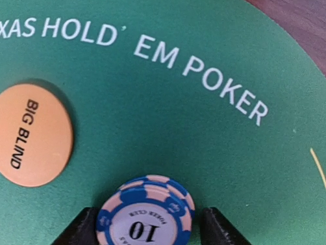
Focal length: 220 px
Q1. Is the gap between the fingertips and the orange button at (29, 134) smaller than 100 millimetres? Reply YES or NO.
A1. YES

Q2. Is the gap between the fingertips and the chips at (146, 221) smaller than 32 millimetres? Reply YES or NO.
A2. YES

